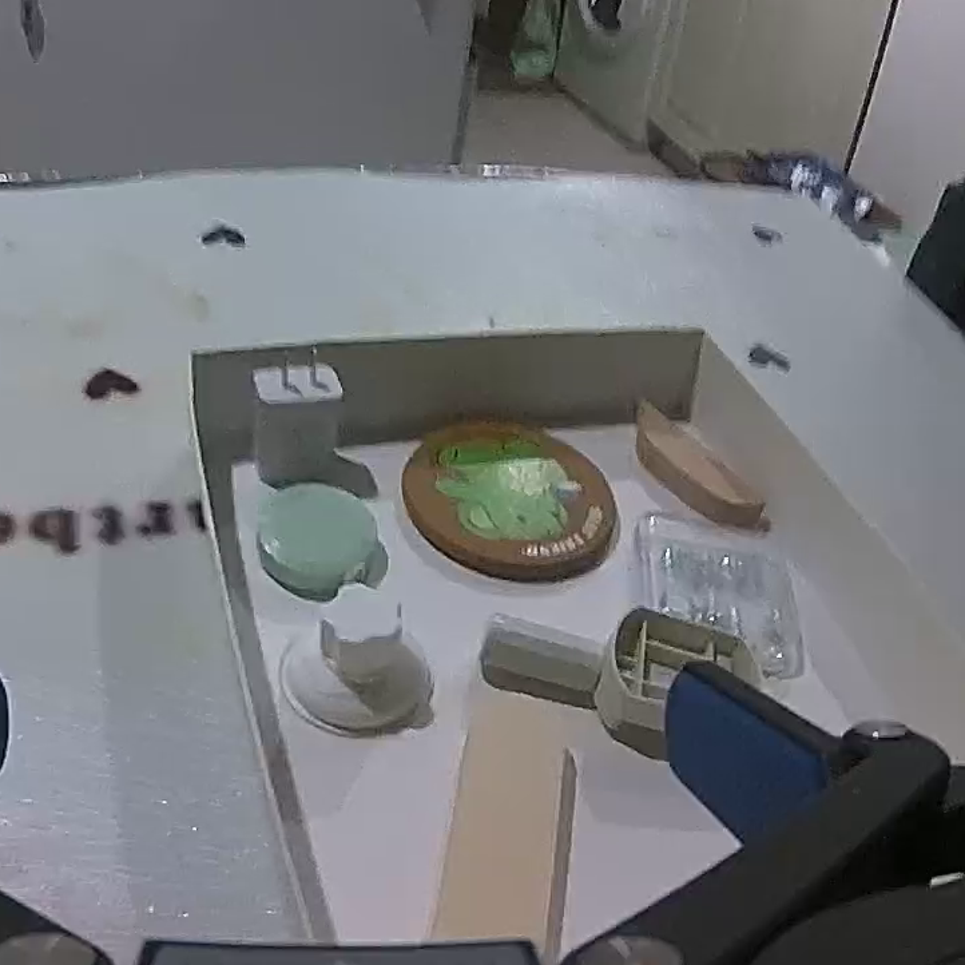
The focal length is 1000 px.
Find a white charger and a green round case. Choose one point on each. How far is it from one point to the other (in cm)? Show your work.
White charger: at (296, 420), depth ≈ 42.9 cm
Green round case: at (316, 540), depth ≈ 40.1 cm
Offset across the image ≈ 5.0 cm
Depth offset = 42.9 − 40.1 = 2.8 cm
Distance = √(offset across the image² + depth offset²) = √(5.0² + 2.8²) = 5.7 cm
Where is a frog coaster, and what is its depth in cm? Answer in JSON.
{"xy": [507, 496], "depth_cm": 43.9}
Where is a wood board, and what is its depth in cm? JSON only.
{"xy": [507, 814], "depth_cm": 30.6}
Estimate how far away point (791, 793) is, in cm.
10.1
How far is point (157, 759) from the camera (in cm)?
33.2
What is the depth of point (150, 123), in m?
1.250
